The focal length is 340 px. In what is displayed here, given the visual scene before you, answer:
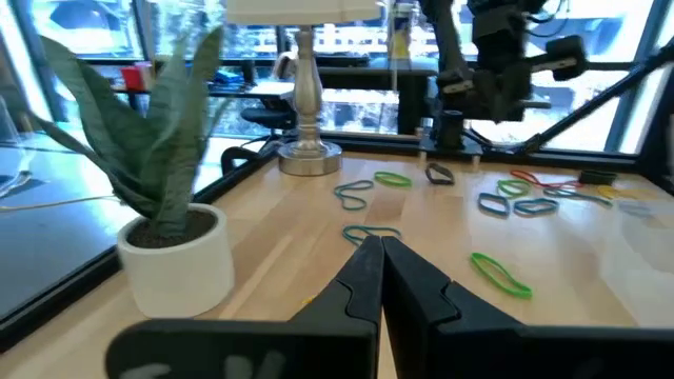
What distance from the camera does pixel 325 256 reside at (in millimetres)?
398

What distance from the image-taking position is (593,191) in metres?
0.572

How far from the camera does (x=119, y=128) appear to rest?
267 mm

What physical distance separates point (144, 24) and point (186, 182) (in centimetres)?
346.0

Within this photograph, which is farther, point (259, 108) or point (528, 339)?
point (259, 108)

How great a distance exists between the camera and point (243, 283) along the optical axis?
1.162ft

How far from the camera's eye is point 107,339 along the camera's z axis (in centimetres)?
28.7

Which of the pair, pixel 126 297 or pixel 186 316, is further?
pixel 126 297

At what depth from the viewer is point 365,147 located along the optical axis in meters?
0.759

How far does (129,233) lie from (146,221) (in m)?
0.017

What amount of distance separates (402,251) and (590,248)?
43.4cm

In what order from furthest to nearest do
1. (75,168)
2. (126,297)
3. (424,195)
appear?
(75,168), (424,195), (126,297)

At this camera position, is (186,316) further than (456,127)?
No

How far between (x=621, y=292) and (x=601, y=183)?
1.088 feet

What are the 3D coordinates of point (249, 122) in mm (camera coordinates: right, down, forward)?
(-796, -620, 2979)

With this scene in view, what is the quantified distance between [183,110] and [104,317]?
0.687 ft

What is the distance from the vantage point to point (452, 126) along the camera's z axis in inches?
27.25

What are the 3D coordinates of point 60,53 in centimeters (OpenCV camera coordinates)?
(-19.6, -9.9, 23.7)

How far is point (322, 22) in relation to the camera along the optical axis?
47.8 centimetres

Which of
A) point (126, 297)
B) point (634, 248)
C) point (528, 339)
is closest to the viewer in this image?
point (528, 339)

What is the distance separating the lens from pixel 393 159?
71.5 centimetres

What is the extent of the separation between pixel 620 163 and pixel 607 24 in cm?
284.5

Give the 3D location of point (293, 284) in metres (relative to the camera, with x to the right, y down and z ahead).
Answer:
(-0.048, 0.094, 0.353)
